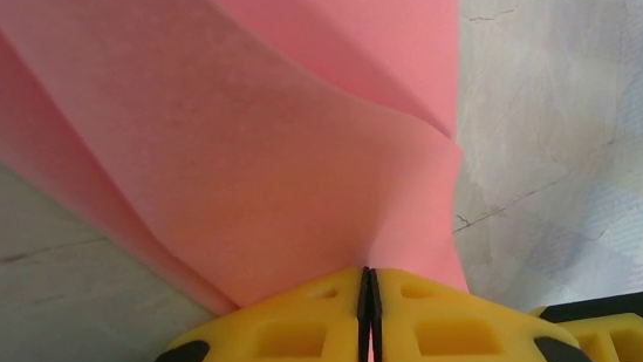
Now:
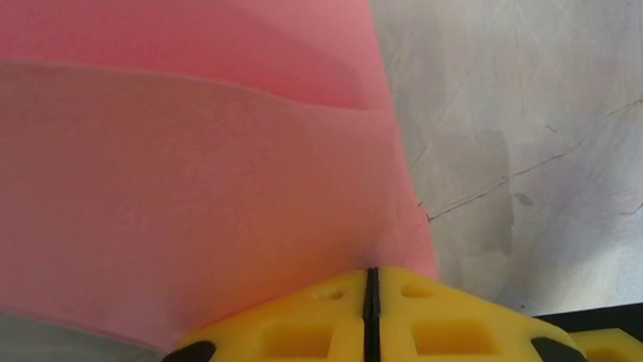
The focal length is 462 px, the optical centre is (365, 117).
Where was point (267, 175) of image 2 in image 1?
[380, 173]
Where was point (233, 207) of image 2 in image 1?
[356, 197]
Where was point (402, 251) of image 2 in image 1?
[448, 250]
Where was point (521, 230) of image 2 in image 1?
[523, 243]
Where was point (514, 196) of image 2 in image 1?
[523, 213]
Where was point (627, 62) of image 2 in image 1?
[606, 109]
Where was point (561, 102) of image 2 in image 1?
[562, 137]
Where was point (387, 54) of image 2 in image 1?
[465, 86]
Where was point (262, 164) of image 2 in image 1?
[379, 164]
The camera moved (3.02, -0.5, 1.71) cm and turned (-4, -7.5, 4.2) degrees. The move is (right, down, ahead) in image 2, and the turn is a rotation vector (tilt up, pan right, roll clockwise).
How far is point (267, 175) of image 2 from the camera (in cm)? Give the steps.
Match in image 1: (380, 173)
Lens distortion: small
Without the rotation = (380, 173) rotated by (4, 7.5, -4.2) degrees = (444, 138)
Disparity in x = 444 - 267 = 177 px
Pixels from centre = 444 - 365 = 79 px
Depth = (focal length · move right - pixels from centre · move ahead) / disparity = (462 · 3.02 - 79 · 1.71) / 177 = (1395.24 - 135.09) / 177 = 1260.15 / 177 = 7.1 cm
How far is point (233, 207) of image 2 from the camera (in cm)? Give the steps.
Match in image 1: (356, 197)
Lens distortion: small
Without the rotation = (356, 197) rotated by (4, 7.5, -4.2) degrees = (421, 163)
Disparity in x = 421 - 233 = 188 px
Pixels from centre = 421 - 365 = 56 px
Depth = (focal length · move right - pixels from centre · move ahead) / disparity = (462 · 3.02 - 56 · 1.71) / 188 = (1395.24 - 95.76) / 188 = 1299.48 / 188 = 6.9 cm
